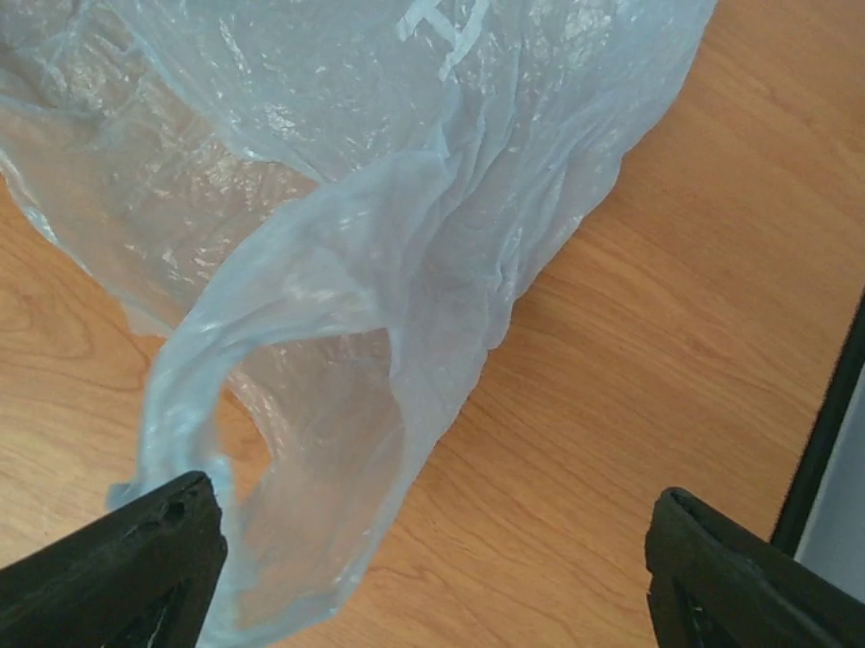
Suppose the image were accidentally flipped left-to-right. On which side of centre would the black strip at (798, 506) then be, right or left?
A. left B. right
A
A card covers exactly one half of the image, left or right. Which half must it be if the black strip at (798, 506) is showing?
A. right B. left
B
